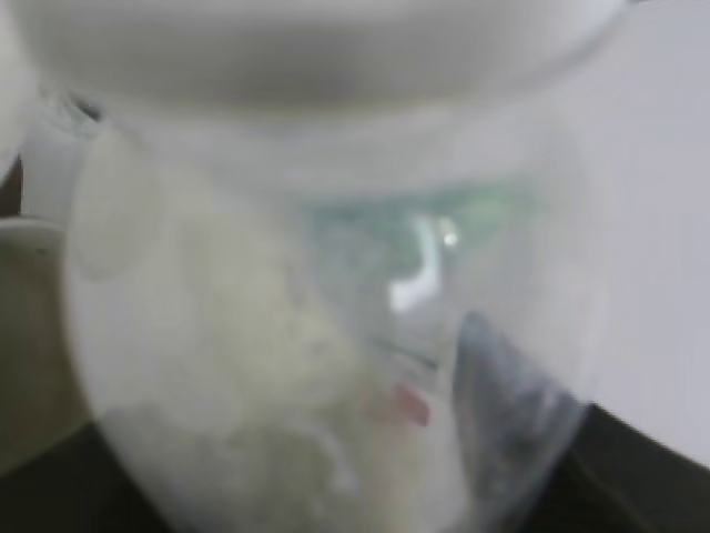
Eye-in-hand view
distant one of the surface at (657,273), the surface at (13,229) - The surface at (657,273)
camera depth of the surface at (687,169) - 279 millimetres
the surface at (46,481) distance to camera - 66 millimetres
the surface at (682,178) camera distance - 278 millimetres
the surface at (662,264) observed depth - 270 millimetres
